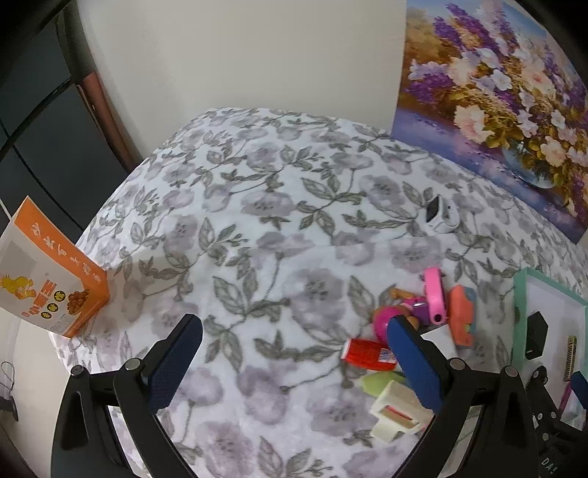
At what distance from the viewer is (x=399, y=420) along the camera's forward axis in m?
0.139

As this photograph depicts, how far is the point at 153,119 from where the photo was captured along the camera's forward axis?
70.5 centimetres

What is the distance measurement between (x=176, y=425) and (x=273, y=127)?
51.9 cm

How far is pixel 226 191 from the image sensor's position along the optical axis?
327 mm

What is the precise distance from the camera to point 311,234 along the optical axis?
274 millimetres

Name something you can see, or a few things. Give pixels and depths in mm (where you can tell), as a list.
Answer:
- orange carton [48, 283]
- flowered bedspread [257, 220]: 292 mm

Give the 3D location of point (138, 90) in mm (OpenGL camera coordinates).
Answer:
(-640, 675, -584)

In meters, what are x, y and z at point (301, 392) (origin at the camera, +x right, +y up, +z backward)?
(0.008, -0.133, -0.187)

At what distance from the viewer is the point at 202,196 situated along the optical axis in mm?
329

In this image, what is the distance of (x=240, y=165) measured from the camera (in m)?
0.358

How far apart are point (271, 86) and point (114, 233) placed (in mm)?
466

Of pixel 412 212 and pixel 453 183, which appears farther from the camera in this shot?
pixel 453 183

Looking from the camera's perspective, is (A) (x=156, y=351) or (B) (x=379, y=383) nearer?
(A) (x=156, y=351)

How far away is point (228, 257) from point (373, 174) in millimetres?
248

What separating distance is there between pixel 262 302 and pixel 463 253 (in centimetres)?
26.6

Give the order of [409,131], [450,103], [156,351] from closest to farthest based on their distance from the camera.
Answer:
[156,351] < [450,103] < [409,131]

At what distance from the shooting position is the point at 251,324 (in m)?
0.225

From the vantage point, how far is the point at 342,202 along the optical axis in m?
0.297
